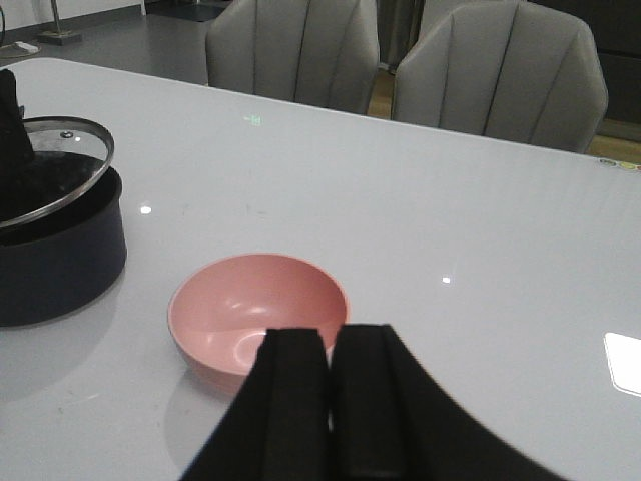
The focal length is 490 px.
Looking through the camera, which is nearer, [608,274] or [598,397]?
[598,397]

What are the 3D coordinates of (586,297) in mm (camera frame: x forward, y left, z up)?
(515, -279, -70)

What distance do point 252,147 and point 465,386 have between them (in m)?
0.49

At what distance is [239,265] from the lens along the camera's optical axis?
0.43 metres

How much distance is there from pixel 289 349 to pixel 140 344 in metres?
0.35

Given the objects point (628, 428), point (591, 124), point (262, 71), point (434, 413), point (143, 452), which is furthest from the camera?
point (262, 71)

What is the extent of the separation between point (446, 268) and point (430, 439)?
0.48 metres

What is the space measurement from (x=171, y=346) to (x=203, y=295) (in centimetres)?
5.6

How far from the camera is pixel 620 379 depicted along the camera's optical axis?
1.387 feet

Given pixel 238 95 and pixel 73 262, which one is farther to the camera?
pixel 238 95

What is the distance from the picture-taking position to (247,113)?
0.88 m

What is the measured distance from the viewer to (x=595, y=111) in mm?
1100

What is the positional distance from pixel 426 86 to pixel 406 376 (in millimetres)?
1234

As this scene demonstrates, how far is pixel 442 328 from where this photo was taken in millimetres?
457

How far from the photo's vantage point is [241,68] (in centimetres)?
139.7

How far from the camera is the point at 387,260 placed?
1.772ft

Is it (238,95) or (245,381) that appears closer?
(245,381)

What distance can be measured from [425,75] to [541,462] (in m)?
1.04

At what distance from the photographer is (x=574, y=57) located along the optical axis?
1.15 metres

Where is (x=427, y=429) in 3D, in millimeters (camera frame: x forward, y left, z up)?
(77, -17, -31)

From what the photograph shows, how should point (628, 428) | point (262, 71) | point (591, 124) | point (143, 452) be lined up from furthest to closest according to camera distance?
1. point (262, 71)
2. point (591, 124)
3. point (628, 428)
4. point (143, 452)

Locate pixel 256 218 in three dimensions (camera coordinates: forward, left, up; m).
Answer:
(0.589, 0.072, 0.012)

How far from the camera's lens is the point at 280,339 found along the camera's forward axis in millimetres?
108
